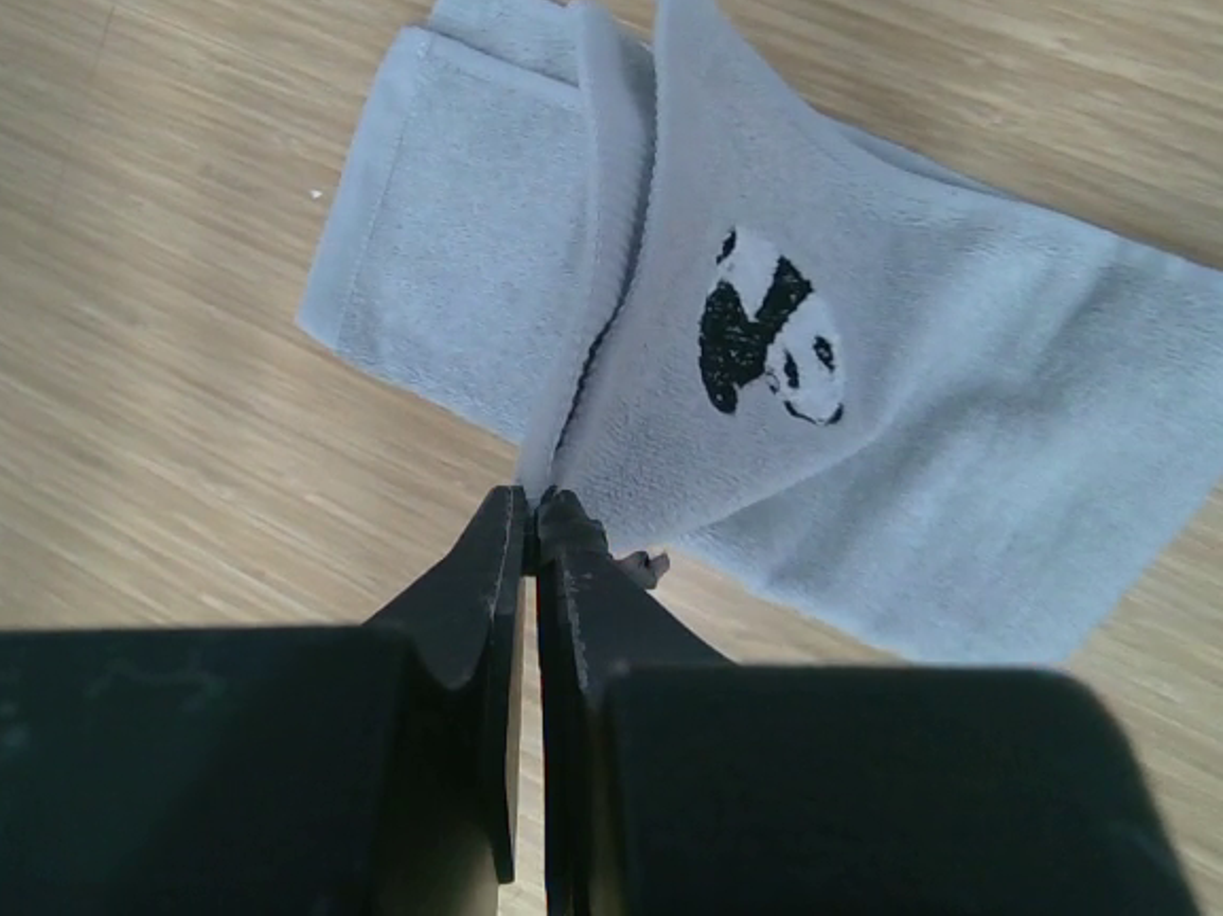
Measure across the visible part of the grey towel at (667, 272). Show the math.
True size: about 28.6 cm
Endpoints: (367, 107), (1162, 544)
Size in pixels = sqrt((1162 - 367)^2 + (544 - 107)^2) = 907 px
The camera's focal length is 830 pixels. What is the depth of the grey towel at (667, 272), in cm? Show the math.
Distance from the camera = focal length * true size / size in pixels = 830 * 28.6 / 907 = 26.2 cm
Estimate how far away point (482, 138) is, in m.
0.274
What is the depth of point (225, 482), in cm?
33.7
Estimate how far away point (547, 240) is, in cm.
27.6
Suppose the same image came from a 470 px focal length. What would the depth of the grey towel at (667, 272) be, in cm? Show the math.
Distance from the camera = focal length * true size / size in pixels = 470 * 28.6 / 907 = 14.8 cm
